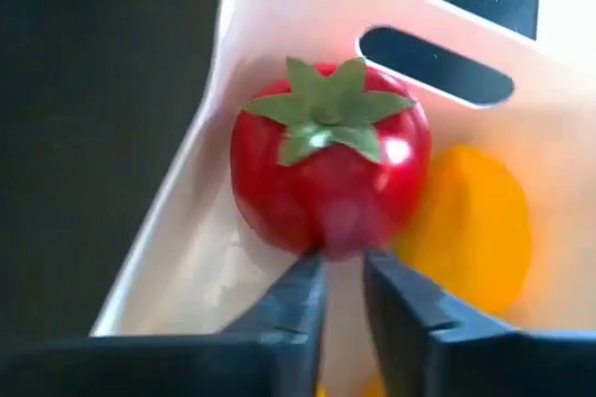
From the viewpoint of someone looking back toward the camera, is the red tomato seen at (331, 156) left of the yellow lemon seen at (469, 233)?
Answer:
no
If this photo were turned upside down, would the yellow lemon seen at (469, 233) show up to the right or left of the red tomato seen at (331, 156)?
Answer:
left
Taking image rows numbered from the bottom, is the row of the yellow lemon seen at (469, 233) minus the row of the red tomato seen at (331, 156) negative or positive?
Answer:
negative
